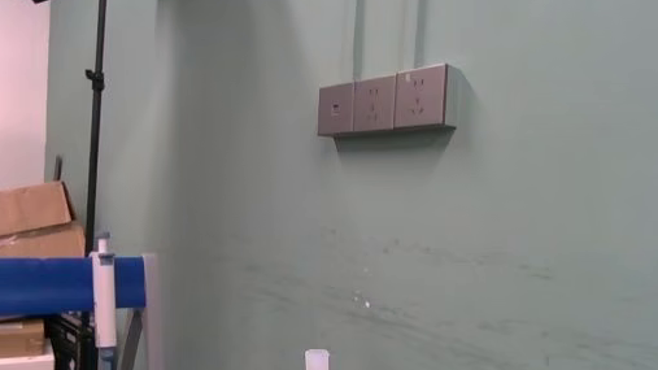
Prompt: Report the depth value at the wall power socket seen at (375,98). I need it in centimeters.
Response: 82.0 cm

